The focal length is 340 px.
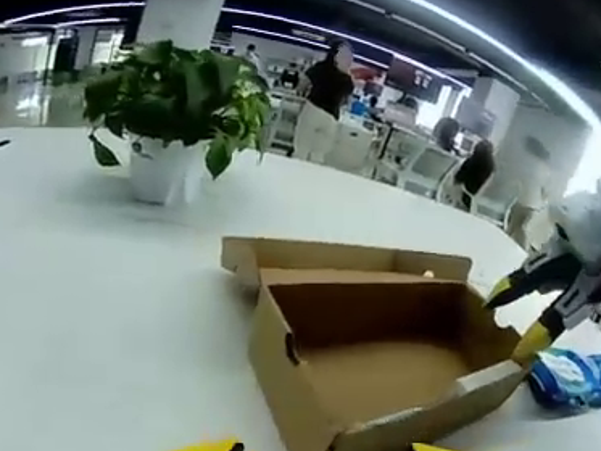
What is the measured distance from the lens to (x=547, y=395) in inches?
13.01

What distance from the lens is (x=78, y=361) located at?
25.6 centimetres

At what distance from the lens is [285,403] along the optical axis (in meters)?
0.24

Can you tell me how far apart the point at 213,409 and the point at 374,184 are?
3.280 feet

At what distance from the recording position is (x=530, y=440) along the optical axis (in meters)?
0.28

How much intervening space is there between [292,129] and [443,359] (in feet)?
9.35

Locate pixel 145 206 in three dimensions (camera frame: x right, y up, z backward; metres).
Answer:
(-0.279, 0.043, -0.571)

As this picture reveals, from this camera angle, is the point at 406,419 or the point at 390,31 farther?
the point at 390,31

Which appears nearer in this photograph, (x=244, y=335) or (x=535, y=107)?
(x=244, y=335)

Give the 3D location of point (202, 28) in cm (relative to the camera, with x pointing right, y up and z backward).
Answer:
(-158.4, 322.7, -463.3)

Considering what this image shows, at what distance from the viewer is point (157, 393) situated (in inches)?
10.05

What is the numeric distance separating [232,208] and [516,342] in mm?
533

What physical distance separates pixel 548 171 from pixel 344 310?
5538mm

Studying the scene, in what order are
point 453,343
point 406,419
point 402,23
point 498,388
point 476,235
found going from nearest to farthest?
point 406,419 < point 498,388 < point 453,343 < point 476,235 < point 402,23

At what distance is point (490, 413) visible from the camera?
320 mm

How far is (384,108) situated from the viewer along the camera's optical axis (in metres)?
3.28

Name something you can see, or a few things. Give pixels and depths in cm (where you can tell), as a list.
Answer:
- white table (4, 335)
- open shoe box (368, 369): 34.5 cm

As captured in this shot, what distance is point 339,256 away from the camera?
0.51m
